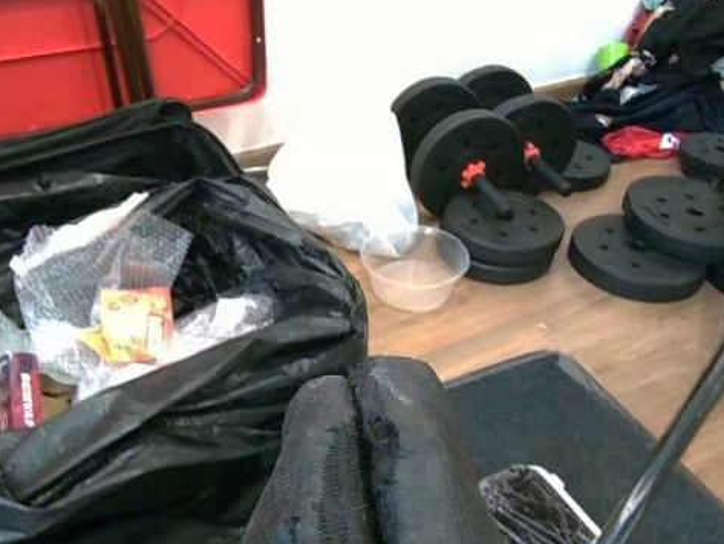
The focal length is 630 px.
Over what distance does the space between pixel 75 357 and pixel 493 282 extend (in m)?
0.652

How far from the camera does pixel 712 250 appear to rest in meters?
1.008

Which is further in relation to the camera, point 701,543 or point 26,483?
point 701,543

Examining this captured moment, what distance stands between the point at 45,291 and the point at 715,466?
801 mm

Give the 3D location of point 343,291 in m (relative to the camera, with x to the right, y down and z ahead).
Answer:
(-0.019, 0.020, 0.610)

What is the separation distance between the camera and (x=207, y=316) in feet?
2.094

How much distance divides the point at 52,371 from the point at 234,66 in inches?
24.49

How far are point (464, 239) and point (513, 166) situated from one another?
7.67 inches

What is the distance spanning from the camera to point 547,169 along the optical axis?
1.104m

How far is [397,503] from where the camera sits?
0.064m

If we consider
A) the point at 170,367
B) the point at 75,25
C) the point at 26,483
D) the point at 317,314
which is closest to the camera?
the point at 26,483

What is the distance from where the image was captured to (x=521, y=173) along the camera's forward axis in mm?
1126

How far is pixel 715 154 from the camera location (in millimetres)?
1282

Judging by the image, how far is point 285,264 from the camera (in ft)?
2.113

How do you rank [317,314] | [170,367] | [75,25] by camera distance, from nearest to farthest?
[170,367] < [317,314] < [75,25]

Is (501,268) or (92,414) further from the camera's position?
(501,268)

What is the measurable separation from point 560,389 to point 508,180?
1.388 feet

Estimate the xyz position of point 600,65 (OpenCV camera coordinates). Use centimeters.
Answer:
(57.2, -49.7, 154.7)

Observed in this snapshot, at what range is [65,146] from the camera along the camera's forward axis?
0.685 metres

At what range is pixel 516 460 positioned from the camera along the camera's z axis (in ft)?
2.460

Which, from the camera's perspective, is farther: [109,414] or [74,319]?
[74,319]

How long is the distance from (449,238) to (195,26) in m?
0.521

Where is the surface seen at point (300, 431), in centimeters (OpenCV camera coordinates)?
(-0.8, 2.1, 7.9)
